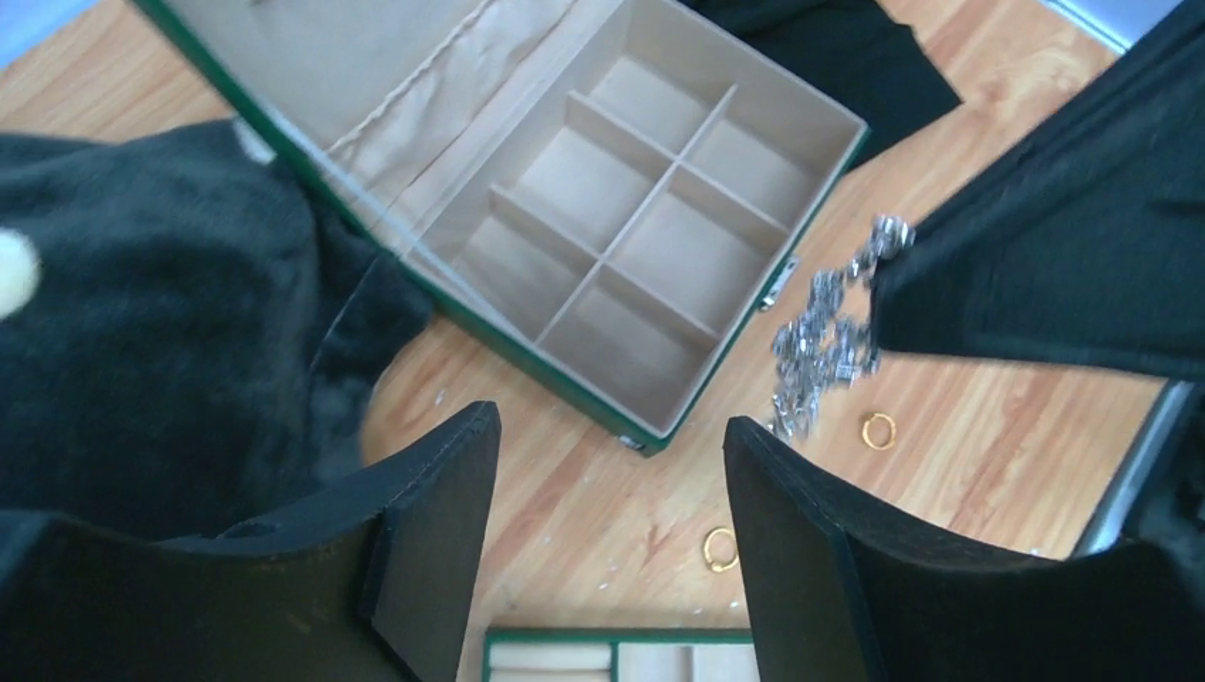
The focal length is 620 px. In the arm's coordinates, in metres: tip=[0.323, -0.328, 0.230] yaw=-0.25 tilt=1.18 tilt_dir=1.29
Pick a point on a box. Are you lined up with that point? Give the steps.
Box: pixel (587, 162)
Going straight down, the gripper lands at: (591, 489)
Gap right in the picture ≈ -0.009 m
Gap up in the picture ≈ 0.206 m
Picture right, in the arm's axes = (cos(yaw), sin(yaw)) = (cos(-0.25), sin(-0.25)) = (0.969, -0.247)
Picture up, in the arm's axes = (-sin(yaw), cos(yaw)) = (0.247, 0.969)
Move = gap right × picture right + gap up × picture up = -0.009 × (0.969, -0.247) + 0.206 × (0.247, 0.969) = (0.042, 0.202) m
New position = tip + move = (0.323, -0.328) + (0.042, 0.202) = (0.365, -0.126) m
Distance to move = √(0.042² + 0.202²) = 0.206 m
Lined up (within 0.02 m)? 0.206 ≥ 0.02, so no
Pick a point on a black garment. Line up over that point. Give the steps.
Black garment: pixel (834, 41)
Going straight down, the gripper lands at: (591, 489)
Gap right in the picture ≈ 0.164 m
Gap up in the picture ≈ 0.314 m
Picture right, in the arm's axes = (cos(yaw), sin(yaw)) = (cos(-0.25), sin(-0.25)) = (0.969, -0.247)
Picture up, in the arm's axes = (-sin(yaw), cos(yaw)) = (0.247, 0.969)
Move = gap right × picture right + gap up × picture up = 0.164 × (0.969, -0.247) + 0.314 × (0.247, 0.969) = (0.236, 0.264) m
New position = tip + move = (0.323, -0.328) + (0.236, 0.264) = (0.559, -0.064) m
Distance to move = √(0.236² + 0.264²) = 0.354 m
Lined up to begin with (within 0.02 m)? 0.354 ≥ 0.02, so no
